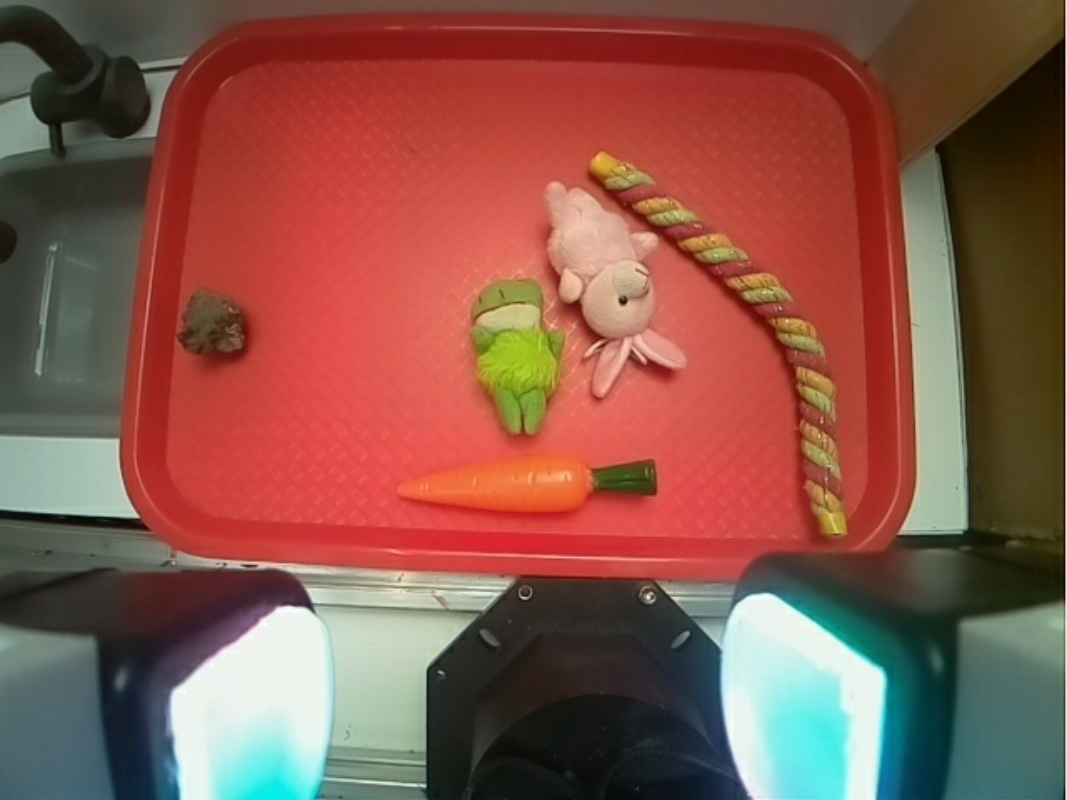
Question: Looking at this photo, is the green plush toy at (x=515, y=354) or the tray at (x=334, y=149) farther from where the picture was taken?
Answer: tray

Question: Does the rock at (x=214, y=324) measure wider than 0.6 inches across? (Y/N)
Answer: Y

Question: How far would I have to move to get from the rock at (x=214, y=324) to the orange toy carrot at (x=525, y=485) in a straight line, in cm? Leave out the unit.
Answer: 18.3

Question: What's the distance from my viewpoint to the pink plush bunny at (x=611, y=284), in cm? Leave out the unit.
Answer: 26.9

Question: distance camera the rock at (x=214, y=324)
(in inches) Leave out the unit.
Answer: 11.1

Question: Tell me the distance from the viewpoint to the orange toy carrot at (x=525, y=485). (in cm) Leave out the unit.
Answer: 26.6

